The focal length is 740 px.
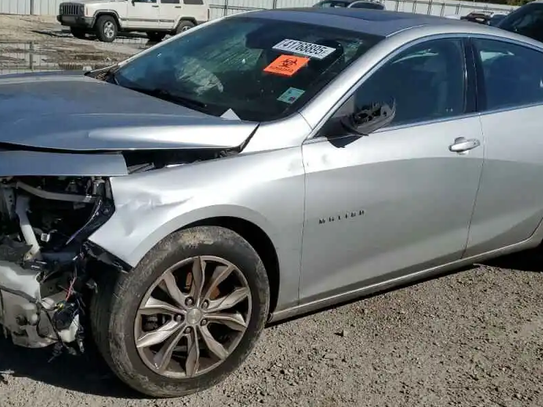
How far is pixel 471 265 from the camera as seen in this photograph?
203 inches

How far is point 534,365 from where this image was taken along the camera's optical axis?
393 cm

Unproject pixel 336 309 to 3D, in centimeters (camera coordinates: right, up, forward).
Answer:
(37, -62, 432)

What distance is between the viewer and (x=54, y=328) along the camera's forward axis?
287 centimetres

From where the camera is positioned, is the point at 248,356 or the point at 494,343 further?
the point at 494,343

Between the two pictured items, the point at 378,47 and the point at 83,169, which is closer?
the point at 83,169

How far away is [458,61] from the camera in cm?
419

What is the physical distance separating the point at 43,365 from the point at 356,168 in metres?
1.73

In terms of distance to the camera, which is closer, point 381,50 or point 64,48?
point 381,50

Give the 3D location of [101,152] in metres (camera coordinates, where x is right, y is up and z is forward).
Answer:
(-0.69, 0.21, 2.95)

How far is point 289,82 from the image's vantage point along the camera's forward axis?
365 cm

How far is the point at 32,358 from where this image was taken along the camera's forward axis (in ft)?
11.2

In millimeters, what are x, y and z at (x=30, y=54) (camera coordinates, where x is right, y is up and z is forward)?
(-5118, 3163, 15301)

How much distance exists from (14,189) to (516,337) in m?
2.85

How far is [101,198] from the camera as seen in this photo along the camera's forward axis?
2891mm

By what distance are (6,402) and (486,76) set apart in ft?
10.2

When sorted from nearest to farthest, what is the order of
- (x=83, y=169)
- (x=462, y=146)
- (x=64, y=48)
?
(x=83, y=169), (x=462, y=146), (x=64, y=48)

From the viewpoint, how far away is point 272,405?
3.29 meters

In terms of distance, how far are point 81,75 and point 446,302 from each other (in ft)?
8.56

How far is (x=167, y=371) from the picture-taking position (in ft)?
10.4

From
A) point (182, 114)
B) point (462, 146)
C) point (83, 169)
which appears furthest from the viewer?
point (462, 146)

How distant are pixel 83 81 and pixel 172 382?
183 cm

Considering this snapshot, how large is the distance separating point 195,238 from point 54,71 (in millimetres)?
2030
